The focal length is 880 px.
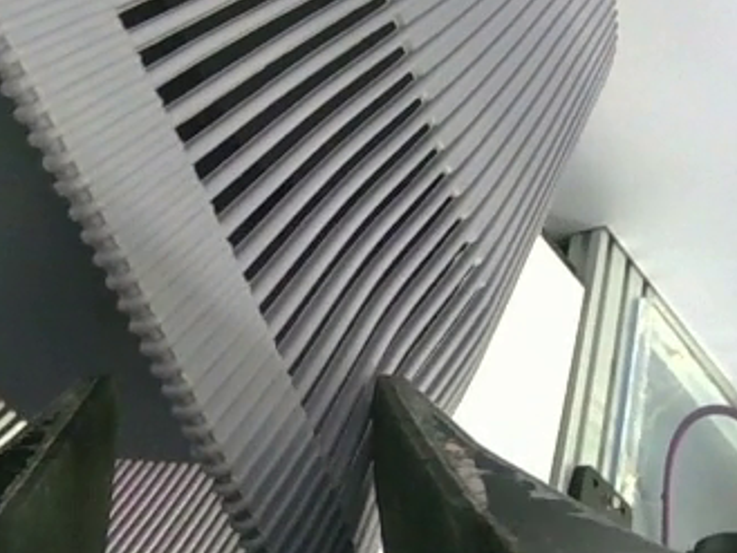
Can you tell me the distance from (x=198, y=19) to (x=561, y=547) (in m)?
0.08

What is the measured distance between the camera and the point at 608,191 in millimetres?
716

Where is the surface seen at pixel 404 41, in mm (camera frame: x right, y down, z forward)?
(7, -47, 177)

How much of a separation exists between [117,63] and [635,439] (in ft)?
2.17

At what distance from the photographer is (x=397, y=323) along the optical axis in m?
0.16

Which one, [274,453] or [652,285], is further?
[652,285]

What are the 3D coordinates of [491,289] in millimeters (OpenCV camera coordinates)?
(26, 3, 195)

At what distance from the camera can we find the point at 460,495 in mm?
94

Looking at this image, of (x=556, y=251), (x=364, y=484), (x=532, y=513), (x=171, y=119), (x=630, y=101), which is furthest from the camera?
(x=556, y=251)

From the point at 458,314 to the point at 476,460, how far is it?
0.07 m

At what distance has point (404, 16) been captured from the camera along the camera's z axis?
0.18 m

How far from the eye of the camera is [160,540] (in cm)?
21.6

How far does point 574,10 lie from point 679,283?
0.55m

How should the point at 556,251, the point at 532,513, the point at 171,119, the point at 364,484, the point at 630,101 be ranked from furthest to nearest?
the point at 556,251
the point at 630,101
the point at 364,484
the point at 171,119
the point at 532,513

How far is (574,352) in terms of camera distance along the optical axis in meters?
0.67

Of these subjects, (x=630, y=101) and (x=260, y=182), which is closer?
(x=260, y=182)

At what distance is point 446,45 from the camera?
19.3 centimetres

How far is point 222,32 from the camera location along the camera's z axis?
12.7 cm

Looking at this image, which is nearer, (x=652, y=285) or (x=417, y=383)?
(x=417, y=383)

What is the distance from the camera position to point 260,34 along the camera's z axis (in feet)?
0.46

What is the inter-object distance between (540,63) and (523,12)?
0.050ft

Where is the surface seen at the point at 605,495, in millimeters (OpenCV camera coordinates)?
(166, 156, 644)

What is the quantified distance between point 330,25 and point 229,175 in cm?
4.5
